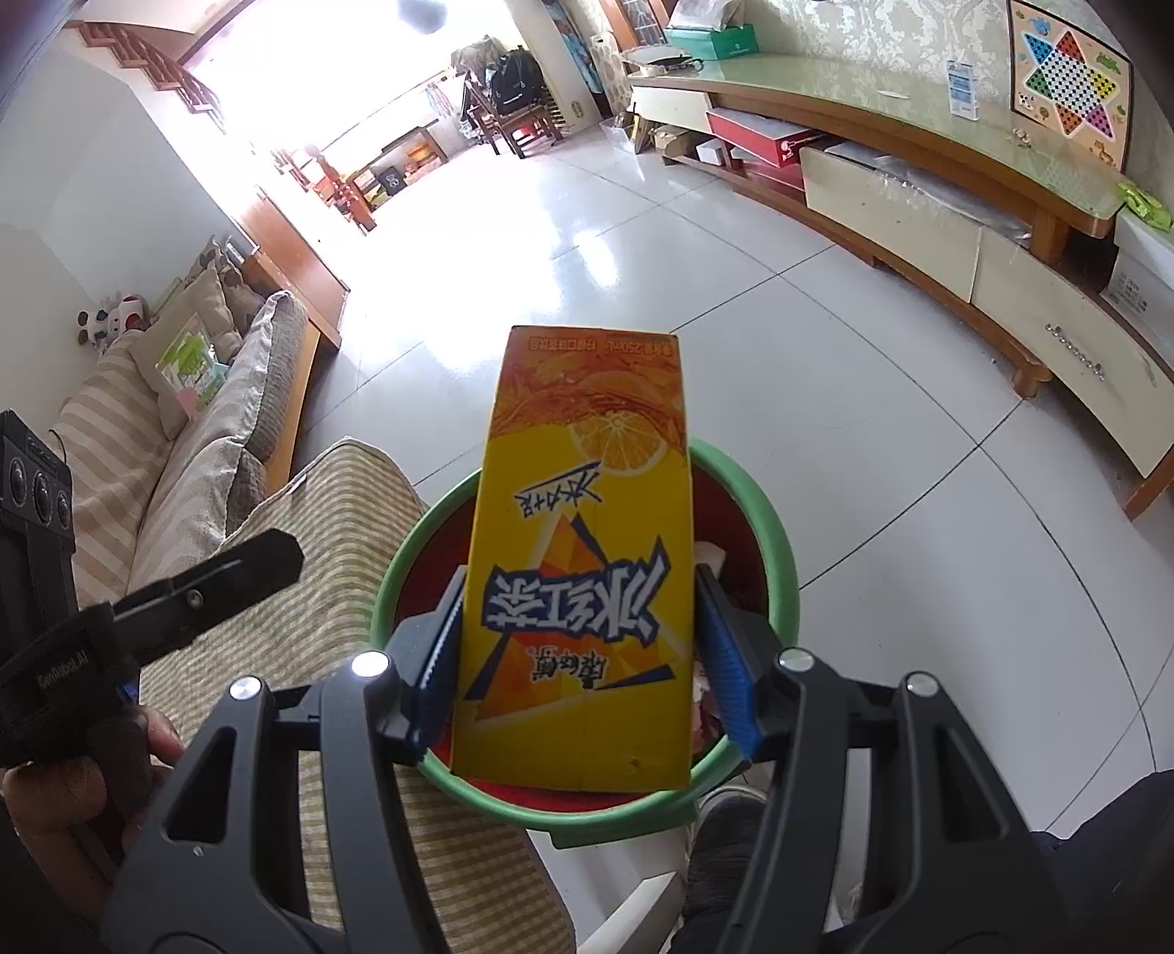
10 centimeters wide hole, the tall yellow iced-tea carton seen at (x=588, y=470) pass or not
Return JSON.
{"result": true}

